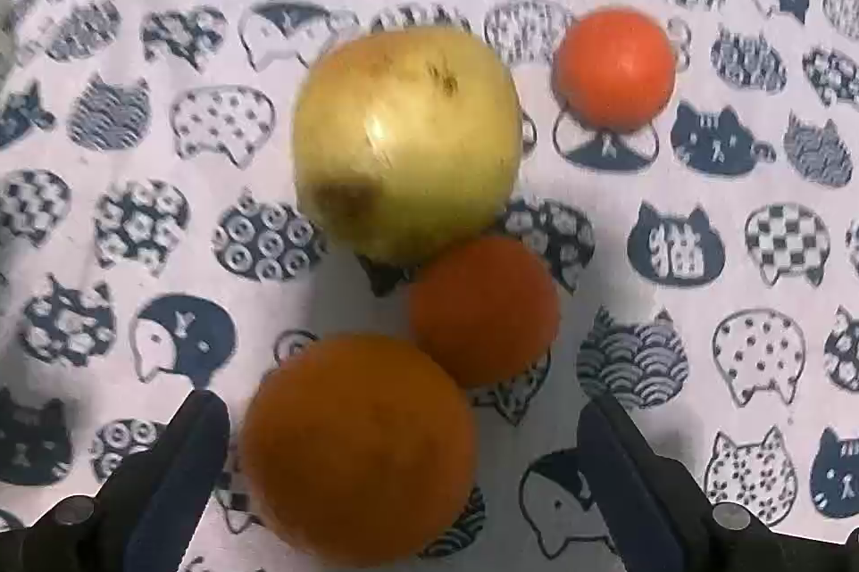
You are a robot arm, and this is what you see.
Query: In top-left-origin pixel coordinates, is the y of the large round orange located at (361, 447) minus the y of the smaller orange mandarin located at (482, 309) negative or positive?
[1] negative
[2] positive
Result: [2] positive
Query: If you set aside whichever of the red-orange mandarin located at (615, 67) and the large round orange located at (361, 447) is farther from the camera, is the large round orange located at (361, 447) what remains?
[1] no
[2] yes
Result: [2] yes
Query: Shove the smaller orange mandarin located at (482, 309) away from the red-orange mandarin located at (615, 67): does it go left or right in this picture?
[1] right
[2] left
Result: [2] left
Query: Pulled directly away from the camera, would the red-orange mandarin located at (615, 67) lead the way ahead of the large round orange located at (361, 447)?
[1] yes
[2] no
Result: [1] yes
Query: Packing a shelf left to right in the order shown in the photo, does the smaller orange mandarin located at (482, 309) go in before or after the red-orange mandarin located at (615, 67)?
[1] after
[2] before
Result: [2] before
